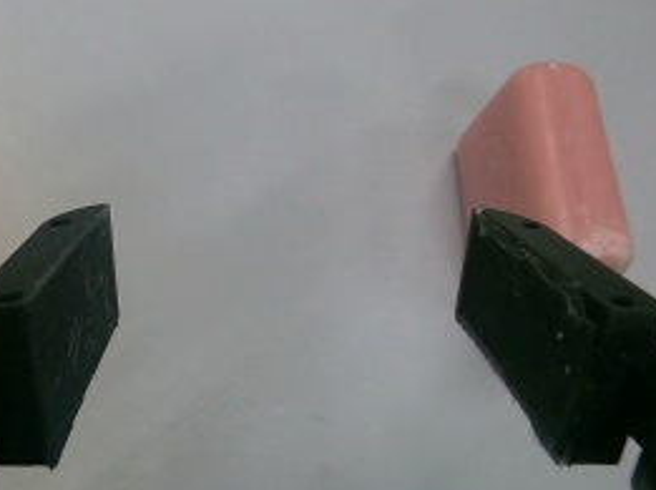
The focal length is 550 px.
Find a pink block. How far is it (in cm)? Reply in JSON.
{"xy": [536, 174], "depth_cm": 17.0}
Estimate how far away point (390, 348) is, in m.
0.195
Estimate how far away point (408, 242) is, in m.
0.212
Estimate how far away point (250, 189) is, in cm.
21.5
